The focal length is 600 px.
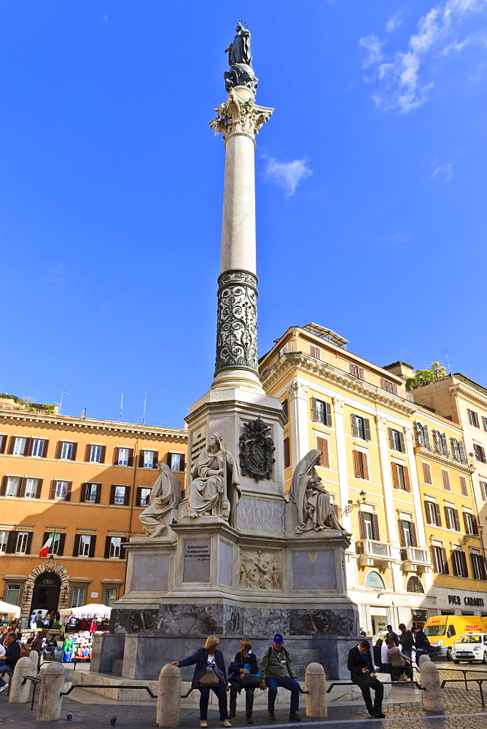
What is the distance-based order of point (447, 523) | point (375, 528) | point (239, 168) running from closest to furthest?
1. point (239, 168)
2. point (375, 528)
3. point (447, 523)

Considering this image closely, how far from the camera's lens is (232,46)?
2153 cm

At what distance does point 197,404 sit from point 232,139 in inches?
345

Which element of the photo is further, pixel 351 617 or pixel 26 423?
pixel 26 423

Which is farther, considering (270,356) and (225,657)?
(270,356)

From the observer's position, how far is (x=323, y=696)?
8.68 meters

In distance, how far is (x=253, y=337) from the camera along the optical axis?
1636 centimetres

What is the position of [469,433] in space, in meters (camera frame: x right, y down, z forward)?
(19.47, 5.93, 51.62)

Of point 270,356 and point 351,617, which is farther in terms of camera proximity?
point 270,356

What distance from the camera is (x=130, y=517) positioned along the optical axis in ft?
150

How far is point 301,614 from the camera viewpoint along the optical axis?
40.0 ft

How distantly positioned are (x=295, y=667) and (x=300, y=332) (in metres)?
30.0

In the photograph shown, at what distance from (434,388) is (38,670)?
4438 cm

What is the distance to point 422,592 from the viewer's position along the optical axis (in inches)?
1537

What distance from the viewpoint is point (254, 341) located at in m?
16.3

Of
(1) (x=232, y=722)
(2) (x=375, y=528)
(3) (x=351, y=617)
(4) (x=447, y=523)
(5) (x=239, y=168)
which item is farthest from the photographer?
(4) (x=447, y=523)

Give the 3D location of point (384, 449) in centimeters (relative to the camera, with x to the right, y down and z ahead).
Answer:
(978, 589, 4162)

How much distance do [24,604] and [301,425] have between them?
2233 centimetres

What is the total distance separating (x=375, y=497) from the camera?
129 ft

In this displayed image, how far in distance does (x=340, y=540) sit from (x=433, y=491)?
34680mm

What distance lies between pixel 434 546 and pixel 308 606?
3335cm

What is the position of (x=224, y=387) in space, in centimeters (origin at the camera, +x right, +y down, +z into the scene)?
(-49, 58, 1512)

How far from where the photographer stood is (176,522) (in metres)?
11.9
